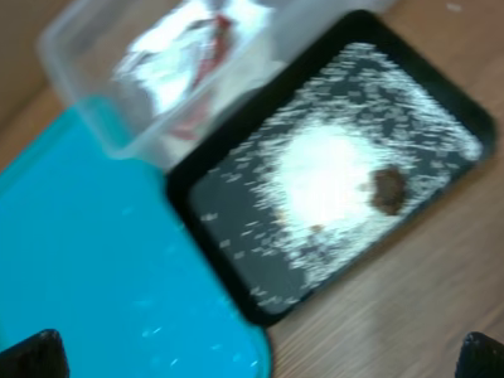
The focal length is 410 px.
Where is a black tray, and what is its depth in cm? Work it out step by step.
Position in the image: (359, 80)
Opposite edges: (205, 255), (435, 71)
Size in the image = √((435 - 205)² + (255 - 71)²) = 295 px
Physical size ≈ 27.8 cm
Distance from the camera = focal length · physical size / size in the image = 410 · 27.8 / 295 = 38.6 cm
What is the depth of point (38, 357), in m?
0.084
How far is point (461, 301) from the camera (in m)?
0.346
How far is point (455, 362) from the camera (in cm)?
33.9
